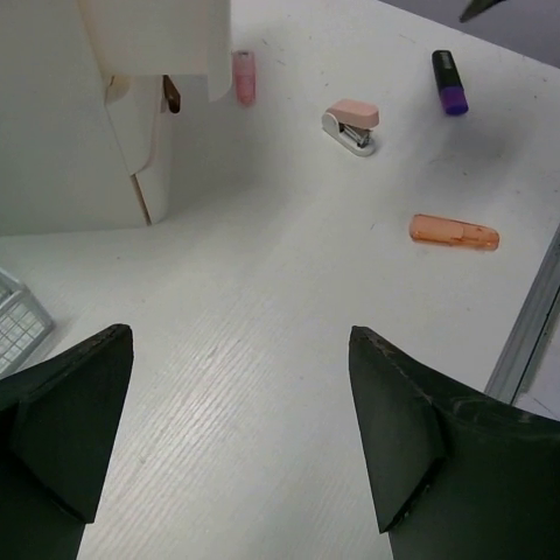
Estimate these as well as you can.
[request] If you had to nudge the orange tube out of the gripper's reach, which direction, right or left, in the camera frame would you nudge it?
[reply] Right.
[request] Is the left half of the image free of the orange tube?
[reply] Yes.
